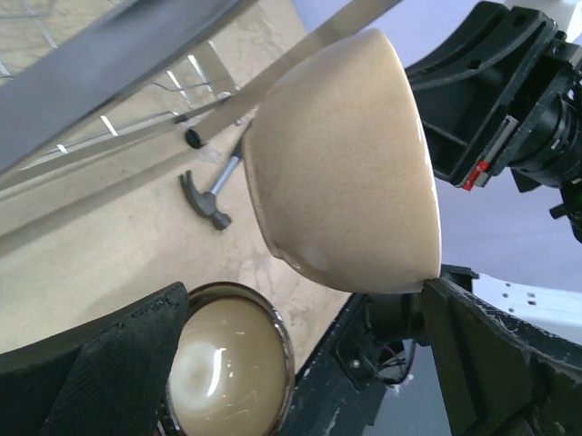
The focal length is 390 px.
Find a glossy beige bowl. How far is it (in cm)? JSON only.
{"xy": [340, 168], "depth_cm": 12.8}
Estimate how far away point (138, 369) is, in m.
0.110
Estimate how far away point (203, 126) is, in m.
0.395
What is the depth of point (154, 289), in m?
0.324
